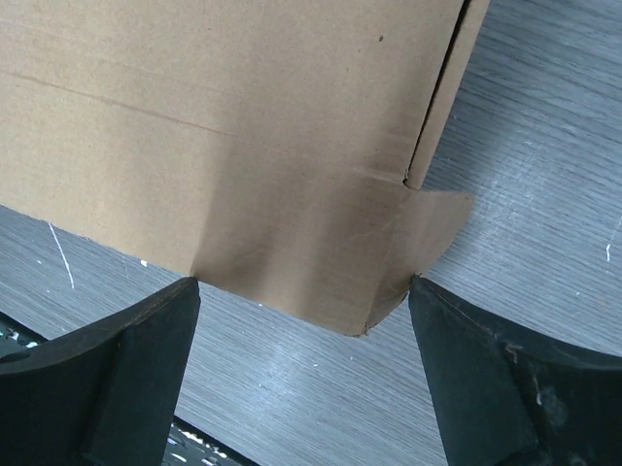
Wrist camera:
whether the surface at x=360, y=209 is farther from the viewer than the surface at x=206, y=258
nope
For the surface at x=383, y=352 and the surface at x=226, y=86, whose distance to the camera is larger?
the surface at x=383, y=352
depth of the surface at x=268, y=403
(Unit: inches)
approx. 9.9 in
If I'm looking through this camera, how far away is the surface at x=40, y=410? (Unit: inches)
approx. 2.5 in
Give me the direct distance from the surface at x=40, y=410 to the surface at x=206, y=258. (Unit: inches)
approx. 3.1 in
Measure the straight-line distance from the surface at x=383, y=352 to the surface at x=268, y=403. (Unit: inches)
approx. 3.6 in
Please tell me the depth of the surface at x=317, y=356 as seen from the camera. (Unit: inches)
approx. 8.9 in
